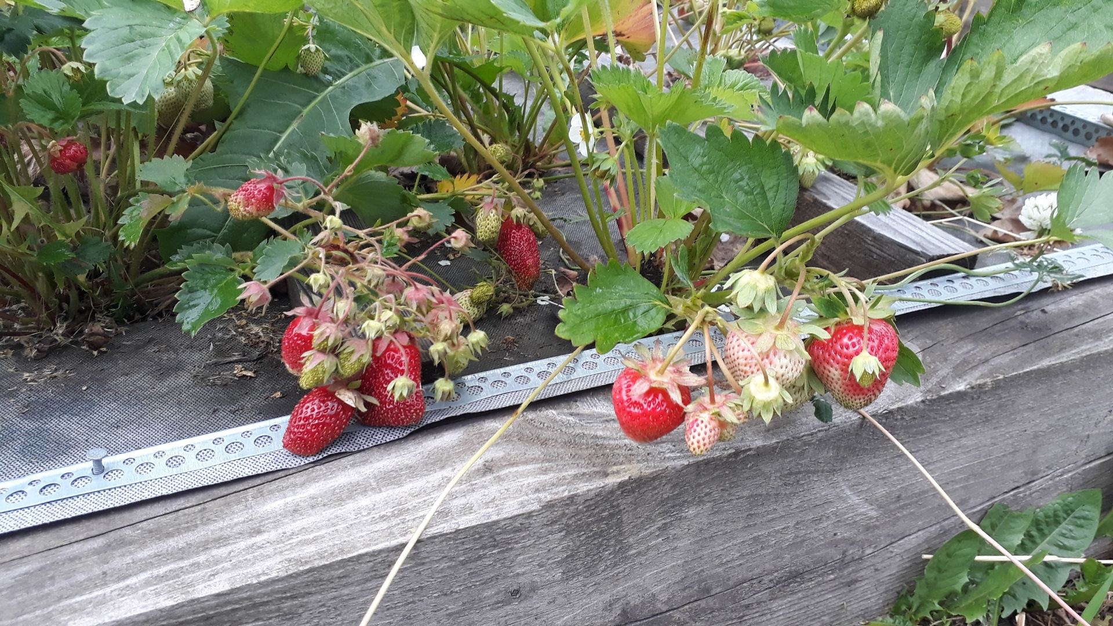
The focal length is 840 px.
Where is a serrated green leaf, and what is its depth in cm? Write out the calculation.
Pixel: (866, 136)
Edges: (777, 129), (927, 141)
Size in the image = sqrt((927 - 777)**2 + (141 - 129)**2) = 150 px
Actual size ~ 4.8 cm
Distance from the camera = focal length * actual size / size in the image = 840 * 4.8 / 150 = 26.9 cm
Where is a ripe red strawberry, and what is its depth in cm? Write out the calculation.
Pixel: (651, 396)
Edges: (635, 440), (660, 346)
Size in the image = sqrt((660 - 635)**2 + (440 - 346)**2) = 97 px
Actual size ~ 3.5 cm
Distance from the camera = focal length * actual size / size in the image = 840 * 3.5 / 97 = 30.3 cm
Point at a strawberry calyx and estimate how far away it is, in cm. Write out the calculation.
Pixel: (660, 372)
Edges: (626, 357), (697, 385)
Size in the image = sqrt((697 - 626)**2 + (385 - 357)**2) = 76 px
Actual size ~ 2.8 cm
Distance from the camera = focal length * actual size / size in the image = 840 * 2.8 / 76 = 30.9 cm
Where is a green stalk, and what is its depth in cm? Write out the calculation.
Pixel: (570, 147)
Edges: (528, 38), (614, 258)
Size in the image = sqrt((614 - 528)**2 + (258 - 38)**2) = 236 px
Actual size ~ 10.8 cm
Distance from the camera = focal length * actual size / size in the image = 840 * 10.8 / 236 = 38.4 cm
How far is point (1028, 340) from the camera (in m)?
0.420
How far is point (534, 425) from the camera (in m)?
0.349
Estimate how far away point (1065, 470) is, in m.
0.458
